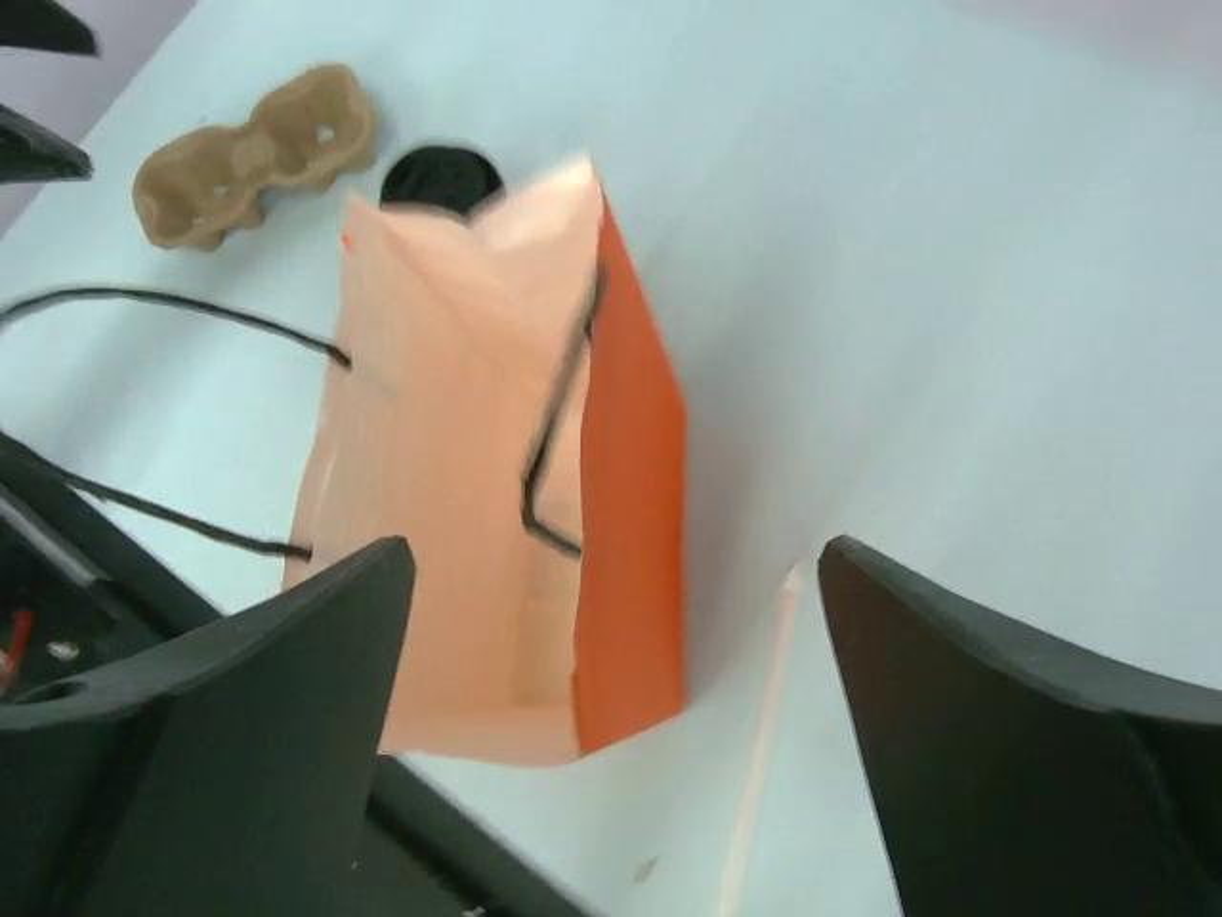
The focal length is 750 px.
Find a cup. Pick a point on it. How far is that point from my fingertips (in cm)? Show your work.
Where the fingertips would meet: pixel (613, 548), depth ≈ 14.9 cm
Cup: pixel (442, 176), depth ≈ 50.4 cm
Ahead = object depth - fingertip depth = 50.4 - 14.9 = 35.5 cm
Right of the fingertips ≈ -11.9 cm
Down from the fingertips ≈ -21.1 cm
Straight-line distance = √(ahead² + right² + down²) = √(35.5² + (-11.9)² + (-21.1)²) = 43.0 cm
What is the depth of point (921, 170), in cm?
55.9
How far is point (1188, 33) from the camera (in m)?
0.50
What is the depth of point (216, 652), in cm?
8.7
